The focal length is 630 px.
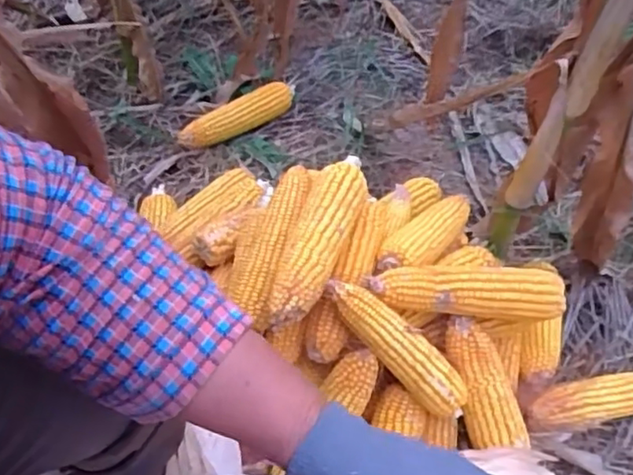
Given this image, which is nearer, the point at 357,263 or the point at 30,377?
the point at 30,377

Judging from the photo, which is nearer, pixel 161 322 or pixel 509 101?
pixel 161 322

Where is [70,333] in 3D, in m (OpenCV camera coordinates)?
(-0.131, 0.051, 0.329)

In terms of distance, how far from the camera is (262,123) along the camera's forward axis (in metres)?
1.10

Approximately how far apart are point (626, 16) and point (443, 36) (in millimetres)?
275

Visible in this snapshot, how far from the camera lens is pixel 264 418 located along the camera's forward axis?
325 mm

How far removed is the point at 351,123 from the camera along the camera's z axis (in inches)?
43.90

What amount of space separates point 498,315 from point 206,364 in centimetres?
48.1

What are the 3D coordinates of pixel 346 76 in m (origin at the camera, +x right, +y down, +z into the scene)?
(0.059, -0.317, 1.236)

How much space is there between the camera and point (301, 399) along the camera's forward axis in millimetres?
331

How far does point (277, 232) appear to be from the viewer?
718mm

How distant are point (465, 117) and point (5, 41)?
0.84 m

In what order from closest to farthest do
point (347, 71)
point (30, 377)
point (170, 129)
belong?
point (30, 377) → point (170, 129) → point (347, 71)

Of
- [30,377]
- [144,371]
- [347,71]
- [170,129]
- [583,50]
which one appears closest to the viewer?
[144,371]

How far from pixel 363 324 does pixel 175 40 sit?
0.83m

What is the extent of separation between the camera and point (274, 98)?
111.0cm

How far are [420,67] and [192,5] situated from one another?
1.567 ft

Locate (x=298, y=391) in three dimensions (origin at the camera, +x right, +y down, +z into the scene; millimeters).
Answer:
(-10, 82, 333)

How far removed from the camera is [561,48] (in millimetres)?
651

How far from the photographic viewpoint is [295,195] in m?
0.74

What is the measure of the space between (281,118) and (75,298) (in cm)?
83.1

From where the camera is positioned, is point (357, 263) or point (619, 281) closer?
point (357, 263)

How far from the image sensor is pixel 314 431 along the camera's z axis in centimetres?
32.2
